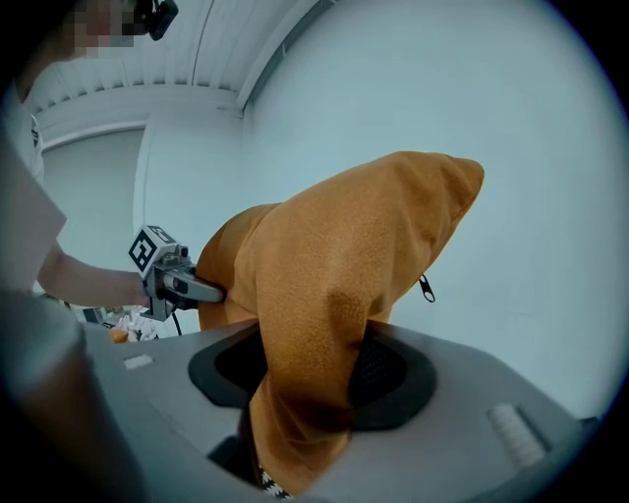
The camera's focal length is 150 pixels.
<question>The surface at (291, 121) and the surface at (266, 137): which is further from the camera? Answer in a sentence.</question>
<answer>Between the surface at (291, 121) and the surface at (266, 137), the object deeper in the scene is the surface at (266, 137).</answer>
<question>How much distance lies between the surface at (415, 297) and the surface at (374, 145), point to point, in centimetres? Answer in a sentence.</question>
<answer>distance from the surface at (415, 297) to the surface at (374, 145) is roughly 53.3 centimetres</answer>
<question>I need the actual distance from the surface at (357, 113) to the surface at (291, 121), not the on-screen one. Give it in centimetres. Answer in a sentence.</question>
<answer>Going straight from the surface at (357, 113) to the surface at (291, 121) covers 53.8 centimetres.</answer>
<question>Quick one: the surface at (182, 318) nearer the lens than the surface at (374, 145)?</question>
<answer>no</answer>
